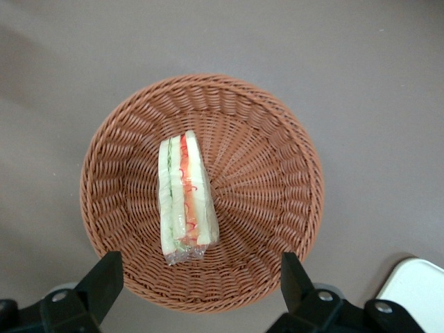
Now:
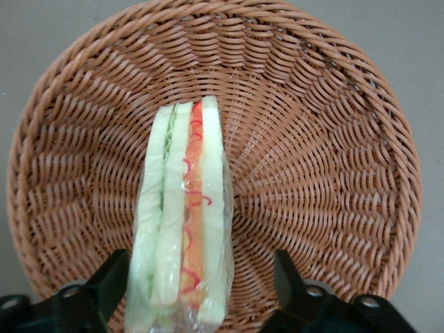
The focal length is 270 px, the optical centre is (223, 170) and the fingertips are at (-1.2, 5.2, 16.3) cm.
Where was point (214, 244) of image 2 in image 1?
[200, 208]
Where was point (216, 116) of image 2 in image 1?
[195, 141]
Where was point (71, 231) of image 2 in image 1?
[117, 226]
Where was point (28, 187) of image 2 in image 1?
[92, 201]
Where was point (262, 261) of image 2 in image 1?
[241, 227]
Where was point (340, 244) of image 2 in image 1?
[288, 209]
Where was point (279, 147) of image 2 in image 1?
[237, 153]
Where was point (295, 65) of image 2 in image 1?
[236, 104]
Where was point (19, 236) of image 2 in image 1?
[90, 231]
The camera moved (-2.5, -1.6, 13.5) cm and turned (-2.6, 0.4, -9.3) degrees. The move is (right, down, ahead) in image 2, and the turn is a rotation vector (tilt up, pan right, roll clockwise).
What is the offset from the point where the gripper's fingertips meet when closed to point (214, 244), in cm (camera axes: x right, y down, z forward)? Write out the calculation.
In image 1: (200, 208)
Lens distortion: small
Corrected for the turn = (200, 208) rotated by (2.6, -0.4, 9.3) degrees = (193, 191)
Disparity in y = 191 - 244 = -53 px
Pixels from centre = 191 - 170 = 21 px
Depth = (focal length × move down - pixels from centre × move ahead) / disparity = (270 × (-1.6) - 21 × 13.5) / (-53) = (-432 - 283.5) / (-53) = -715.5 / (-53) = 13.5 cm
Right of the camera = (x - centre x) × depth / focal length = (214 - 223) × 13.5 / 270 = -0.5 cm
Down from the camera = (y - centre y) × depth / focal length = (244 - 170) × 13.5 / 270 = 3.7 cm
Offset = (right, down, depth) - fingertips = (-0.5, 3.7, 13.5) - (-1.2, 5.2, 16.3) = (0.7, -1.5, -2.8) cm
Between the fingers? no
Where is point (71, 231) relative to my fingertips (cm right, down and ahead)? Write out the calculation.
In image 1: (117, 226)
Lens distortion: small
Corrected for the turn = (117, 226) rotated by (2.6, -0.4, 9.3) degrees = (109, 196)
Disparity in x = 109 - 71 = 38 px
Pixels from centre = 109 - 223 = -114 px
Depth = (focal length × move right - pixels from centre × move ahead) / disparity = (270 × (-2.5) - (-114) × 13.5) / 38 = (-675 - (-1539)) / 38 = 864 / 38 = 22.7 cm
Right of the camera ≈ -12.9 cm
Down from the camera ≈ 5.2 cm
Offset = (right, down, depth) - fingertips = (-12.9, 5.2, 22.7) - (-1.2, 5.2, 16.3) = (-11.7, 0.0, 6.4) cm
Between the fingers? no
